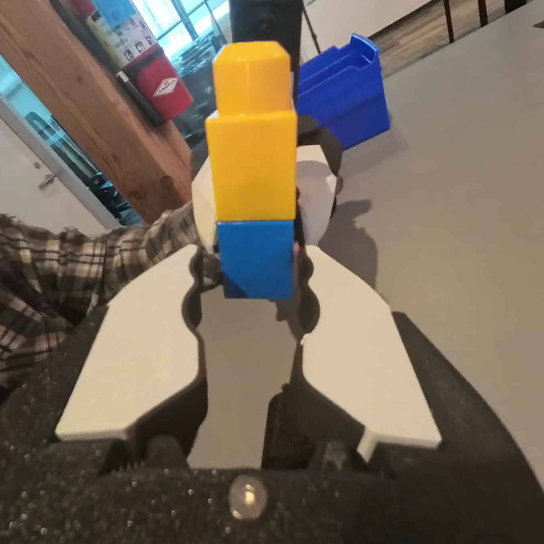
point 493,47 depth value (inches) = 19.9
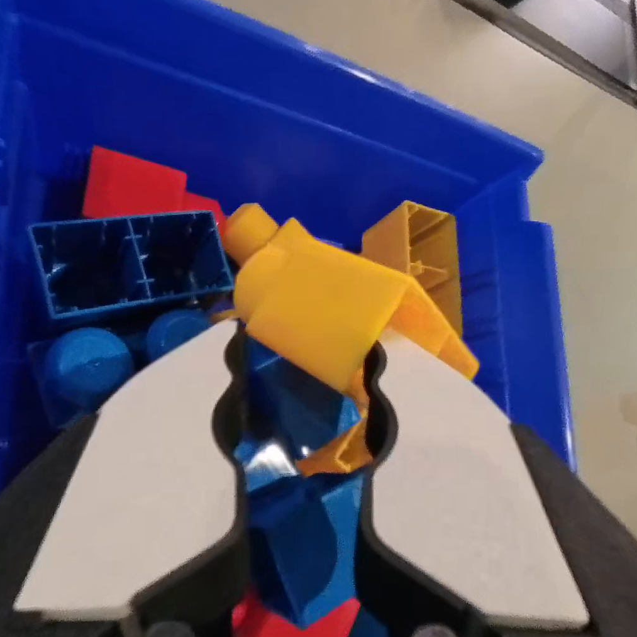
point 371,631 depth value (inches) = 7.7
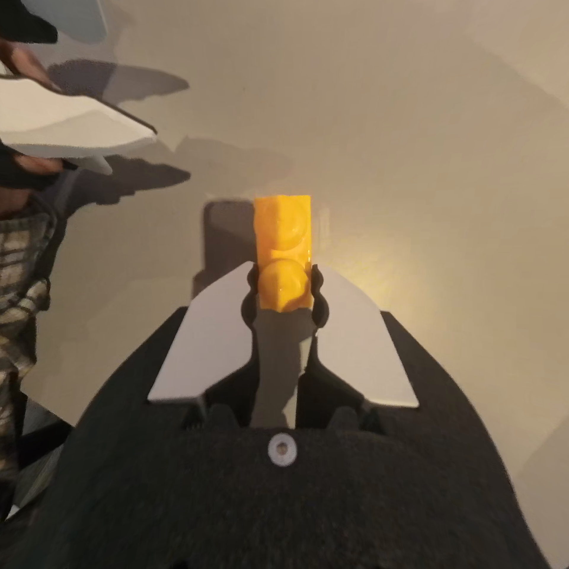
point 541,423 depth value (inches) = 8.4
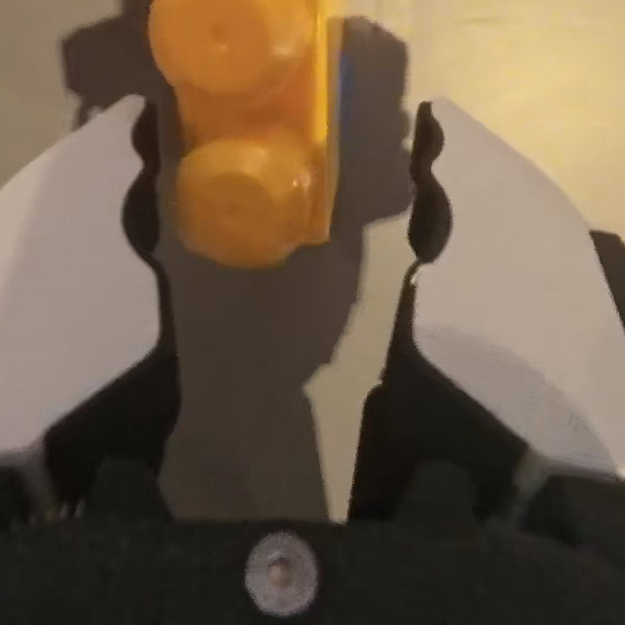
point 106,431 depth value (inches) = 2.8
